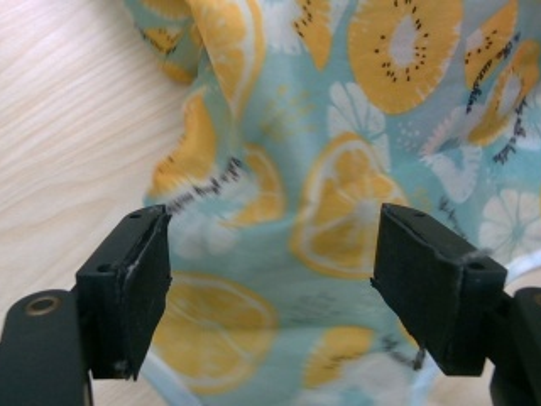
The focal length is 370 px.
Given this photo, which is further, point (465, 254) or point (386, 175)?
point (386, 175)

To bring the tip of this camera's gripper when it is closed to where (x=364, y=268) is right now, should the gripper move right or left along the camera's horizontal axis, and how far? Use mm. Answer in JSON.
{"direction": "right", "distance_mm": 38}

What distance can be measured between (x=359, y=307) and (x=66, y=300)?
12.4cm

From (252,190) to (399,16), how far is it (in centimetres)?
9.2

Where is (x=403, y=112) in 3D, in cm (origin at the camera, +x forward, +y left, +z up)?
(16.8, -5.9, 4.0)

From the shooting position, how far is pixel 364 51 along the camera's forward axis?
6.03 inches

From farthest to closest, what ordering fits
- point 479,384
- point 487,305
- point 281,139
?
point 479,384
point 281,139
point 487,305

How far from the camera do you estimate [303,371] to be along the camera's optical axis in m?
0.154

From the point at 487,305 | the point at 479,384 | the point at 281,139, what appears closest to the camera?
the point at 487,305

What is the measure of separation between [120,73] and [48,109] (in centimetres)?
4.6

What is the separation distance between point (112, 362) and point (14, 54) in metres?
0.224

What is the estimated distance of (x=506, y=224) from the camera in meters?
0.189

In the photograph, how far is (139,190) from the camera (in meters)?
0.187

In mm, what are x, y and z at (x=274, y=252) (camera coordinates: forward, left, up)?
(145, -1, -20)

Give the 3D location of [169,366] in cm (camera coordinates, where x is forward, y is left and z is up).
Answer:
(14.7, 4.1, -6.7)

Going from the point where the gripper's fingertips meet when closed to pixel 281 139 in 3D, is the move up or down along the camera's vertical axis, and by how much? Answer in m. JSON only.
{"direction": "up", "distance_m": 0.030}

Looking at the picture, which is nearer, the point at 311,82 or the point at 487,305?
the point at 487,305

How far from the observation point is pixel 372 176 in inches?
6.53

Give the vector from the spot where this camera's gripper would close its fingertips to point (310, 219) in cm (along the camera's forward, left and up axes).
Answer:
(2.9, -1.3, 0.1)

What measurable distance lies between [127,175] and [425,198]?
149 mm

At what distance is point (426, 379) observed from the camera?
16.2 centimetres

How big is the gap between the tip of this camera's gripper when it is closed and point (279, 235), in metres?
0.033

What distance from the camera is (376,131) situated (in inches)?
6.53

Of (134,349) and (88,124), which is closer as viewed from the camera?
(134,349)

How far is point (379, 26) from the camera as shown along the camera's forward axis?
151 millimetres

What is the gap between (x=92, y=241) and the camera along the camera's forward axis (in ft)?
0.577
